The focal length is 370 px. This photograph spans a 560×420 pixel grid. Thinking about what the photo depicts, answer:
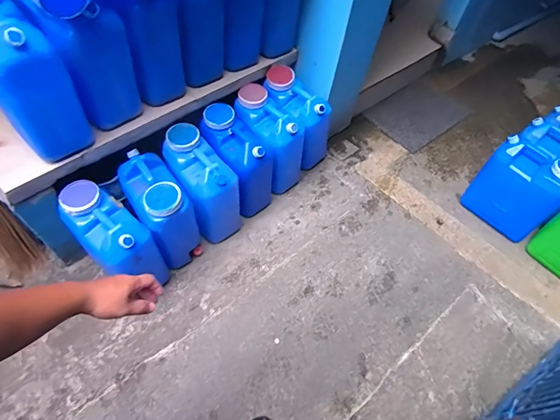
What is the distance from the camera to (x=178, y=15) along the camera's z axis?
47.33 inches

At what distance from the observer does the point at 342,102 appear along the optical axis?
184.1cm

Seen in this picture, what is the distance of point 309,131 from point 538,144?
0.989 m

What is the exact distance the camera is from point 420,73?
238.9 centimetres

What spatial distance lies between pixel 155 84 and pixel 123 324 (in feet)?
2.944

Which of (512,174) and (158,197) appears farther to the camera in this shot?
(512,174)

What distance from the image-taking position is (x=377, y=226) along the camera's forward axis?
1688 mm

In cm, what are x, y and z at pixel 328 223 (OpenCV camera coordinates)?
(22.4, 6.2, 169.0)

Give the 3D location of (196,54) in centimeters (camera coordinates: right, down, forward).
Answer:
(-31.1, -58.1, 139.0)

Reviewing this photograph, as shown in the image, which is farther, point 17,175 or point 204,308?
point 204,308

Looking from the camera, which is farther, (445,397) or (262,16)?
(262,16)

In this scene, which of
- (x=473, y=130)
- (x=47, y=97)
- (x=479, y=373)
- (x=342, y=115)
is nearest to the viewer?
(x=47, y=97)

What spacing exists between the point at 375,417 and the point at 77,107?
1.402 m

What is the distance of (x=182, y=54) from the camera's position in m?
1.342

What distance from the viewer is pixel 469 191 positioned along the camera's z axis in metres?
1.772

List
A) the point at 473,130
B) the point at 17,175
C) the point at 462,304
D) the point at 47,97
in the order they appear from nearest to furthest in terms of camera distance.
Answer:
1. the point at 47,97
2. the point at 17,175
3. the point at 462,304
4. the point at 473,130

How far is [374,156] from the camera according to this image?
6.473 feet

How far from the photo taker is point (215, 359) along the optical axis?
132.3 cm

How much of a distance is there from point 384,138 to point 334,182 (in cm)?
48.0

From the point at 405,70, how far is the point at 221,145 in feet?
4.966

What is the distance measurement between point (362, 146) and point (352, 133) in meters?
0.133

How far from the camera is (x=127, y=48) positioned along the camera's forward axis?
1.155 meters

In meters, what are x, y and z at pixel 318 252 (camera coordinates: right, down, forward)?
(0.167, 0.183, 1.602)
